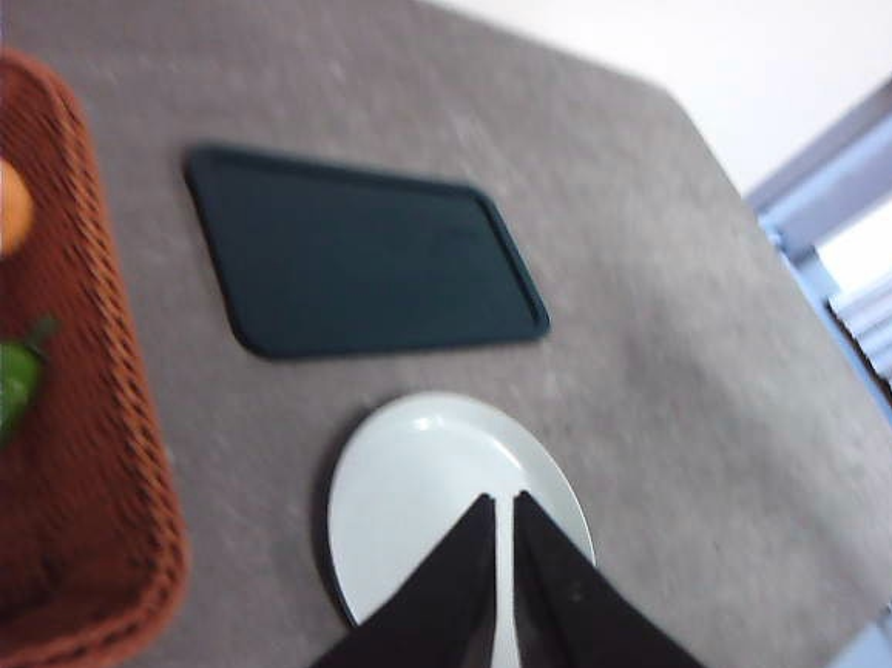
[request] If the plate at (434, 451) stays put, which way does the orange-yellow fruit at (16, 198) go to reach it, right or left?
(A) right
(B) left
[reply] (A) right
[request] Given the basket at (94, 551), is the green pepper down or up from it in the picture?
(A) up
(B) down
[reply] (A) up
[request] Choose right or left: which side of the plate at (434, 451) is the basket at (94, 551) on in the image?
(A) right
(B) left
[reply] (B) left
[request] Which horizontal direction in the frame leads the green pepper to the plate at (434, 451)?
(A) left
(B) right
[reply] (B) right
[request] Toward the orange-yellow fruit at (16, 198), does the basket at (94, 551) need to move up or down in the image?
(A) up
(B) down
[reply] (A) up
[request] Image-space vertical direction needed to move the plate at (434, 451) onto the orange-yellow fruit at (16, 198): up or down?
(A) down
(B) up
[reply] (B) up
